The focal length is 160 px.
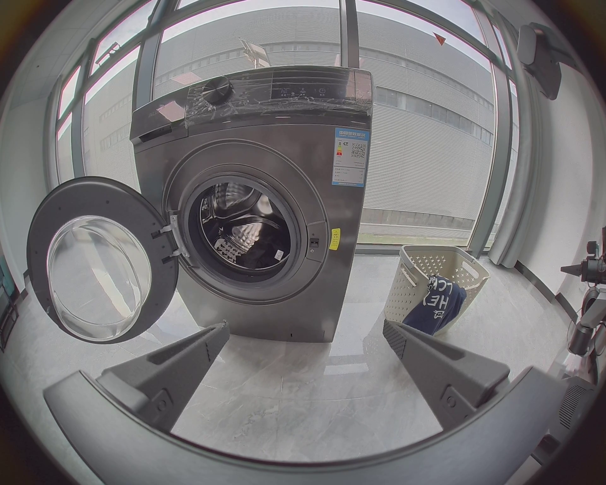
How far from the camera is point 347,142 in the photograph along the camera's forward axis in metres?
0.275

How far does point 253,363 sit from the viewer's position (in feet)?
1.708

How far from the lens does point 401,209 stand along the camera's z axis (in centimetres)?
115.8

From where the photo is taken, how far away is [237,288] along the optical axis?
480 mm

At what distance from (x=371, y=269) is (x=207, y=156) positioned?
42.39 inches

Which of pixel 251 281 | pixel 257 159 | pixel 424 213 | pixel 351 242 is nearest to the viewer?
pixel 257 159

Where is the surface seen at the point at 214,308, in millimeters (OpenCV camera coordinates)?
(-320, 242, 529)

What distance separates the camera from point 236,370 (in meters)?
0.485

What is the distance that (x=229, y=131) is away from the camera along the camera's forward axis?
0.886 feet

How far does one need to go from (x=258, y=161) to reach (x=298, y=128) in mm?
103

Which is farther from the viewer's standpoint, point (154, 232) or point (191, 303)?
point (191, 303)

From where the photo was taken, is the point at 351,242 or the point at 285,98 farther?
the point at 351,242

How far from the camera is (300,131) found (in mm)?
269

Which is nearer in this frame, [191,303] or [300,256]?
[300,256]

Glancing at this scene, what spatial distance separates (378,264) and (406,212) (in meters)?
0.488

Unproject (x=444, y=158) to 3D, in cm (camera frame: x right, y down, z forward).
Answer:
(110.3, -64.7, 94.1)

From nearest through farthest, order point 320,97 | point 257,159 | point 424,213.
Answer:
1. point 320,97
2. point 257,159
3. point 424,213

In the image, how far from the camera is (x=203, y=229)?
0.469 meters

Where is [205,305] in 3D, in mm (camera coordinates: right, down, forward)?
(-355, 234, 527)

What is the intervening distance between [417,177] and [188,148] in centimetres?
137.4

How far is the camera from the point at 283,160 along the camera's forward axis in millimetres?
301

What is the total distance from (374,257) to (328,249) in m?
0.950

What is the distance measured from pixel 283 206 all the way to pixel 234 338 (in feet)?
1.990
